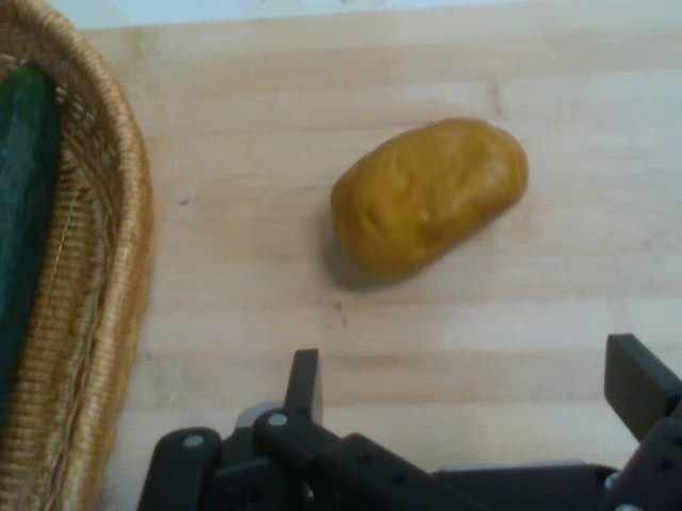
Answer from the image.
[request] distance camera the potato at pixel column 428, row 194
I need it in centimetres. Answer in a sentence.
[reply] From where the picture was taken, the potato at pixel column 428, row 194 is about 27.0cm away.
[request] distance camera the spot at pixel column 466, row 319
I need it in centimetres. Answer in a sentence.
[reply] From where the picture was taken, the spot at pixel column 466, row 319 is about 30.5cm away.
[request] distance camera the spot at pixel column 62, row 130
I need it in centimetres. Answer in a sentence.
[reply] From where the picture was taken, the spot at pixel column 62, row 130 is about 32.8cm away.
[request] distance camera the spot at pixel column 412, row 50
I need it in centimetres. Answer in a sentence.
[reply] From where the picture was taken, the spot at pixel column 412, row 50 is about 34.4cm away.
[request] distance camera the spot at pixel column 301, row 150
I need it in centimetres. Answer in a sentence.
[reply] From where the picture was taken, the spot at pixel column 301, row 150 is about 33.3cm away.
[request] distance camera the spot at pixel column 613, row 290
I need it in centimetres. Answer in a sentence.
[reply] From where the picture was taken, the spot at pixel column 613, row 290 is about 30.5cm away.
